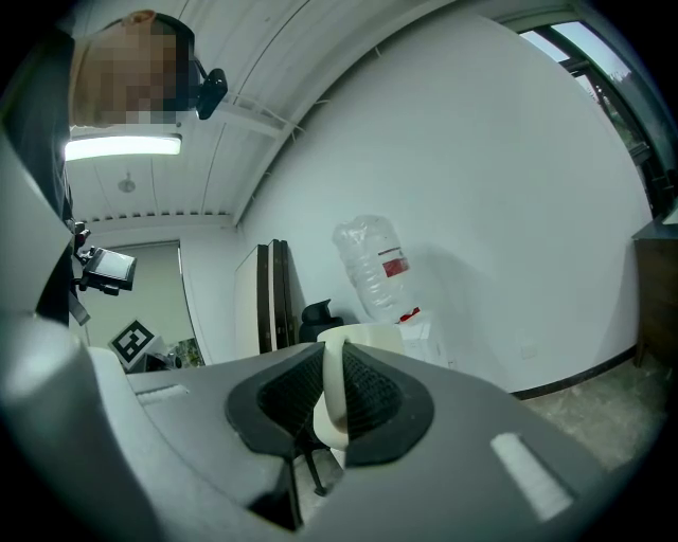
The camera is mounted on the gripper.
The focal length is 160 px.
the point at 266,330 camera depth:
1.3 meters
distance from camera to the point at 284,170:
1.6 meters
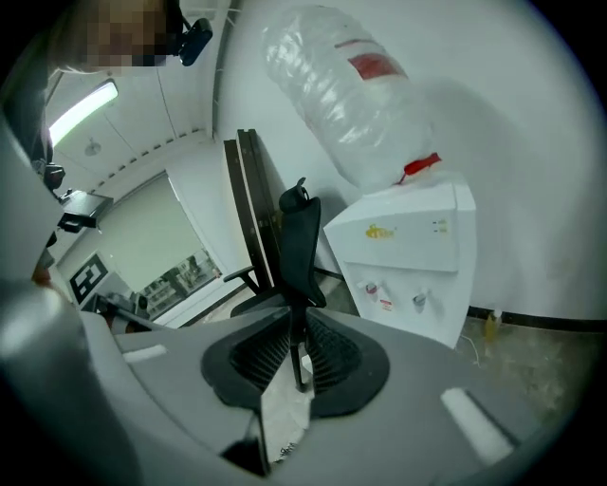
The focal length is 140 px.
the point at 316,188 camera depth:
1.0 meters
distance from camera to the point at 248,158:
1.1 meters
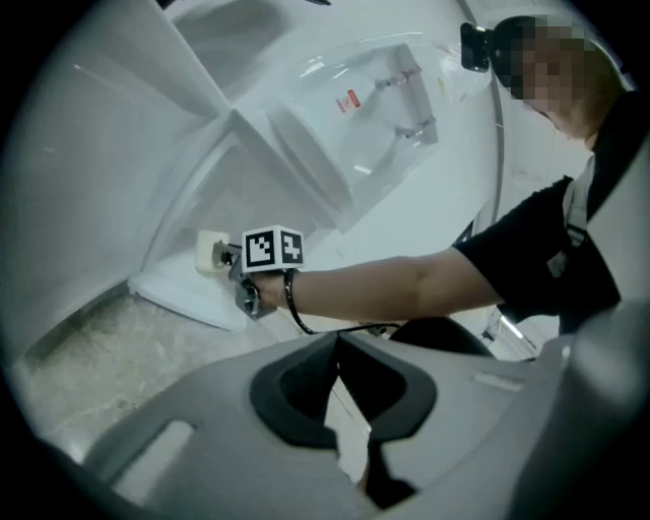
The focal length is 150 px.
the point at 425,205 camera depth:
1.0 meters
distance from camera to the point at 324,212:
0.3 meters
